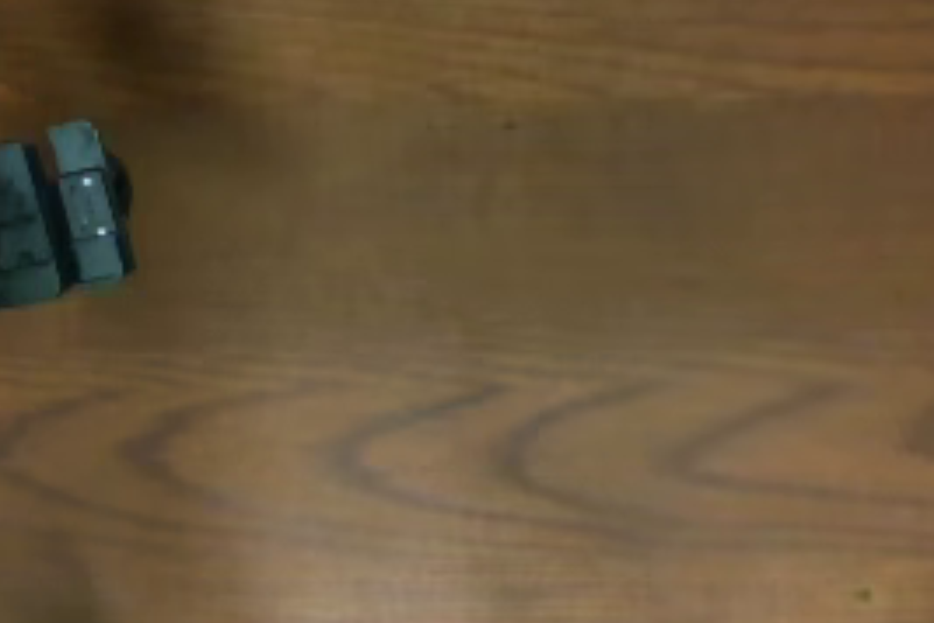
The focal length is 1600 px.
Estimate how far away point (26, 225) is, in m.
0.63
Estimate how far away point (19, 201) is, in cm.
62.6
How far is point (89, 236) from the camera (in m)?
0.65
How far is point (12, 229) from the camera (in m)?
0.63
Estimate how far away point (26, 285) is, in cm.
63.2
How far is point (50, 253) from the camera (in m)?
0.63
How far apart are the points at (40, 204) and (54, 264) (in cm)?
2.4
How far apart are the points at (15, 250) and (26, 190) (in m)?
0.03
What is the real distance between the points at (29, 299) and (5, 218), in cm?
3.3
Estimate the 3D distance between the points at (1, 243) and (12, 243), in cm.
0.4
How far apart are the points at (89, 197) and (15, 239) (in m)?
0.03
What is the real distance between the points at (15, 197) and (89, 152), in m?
0.04
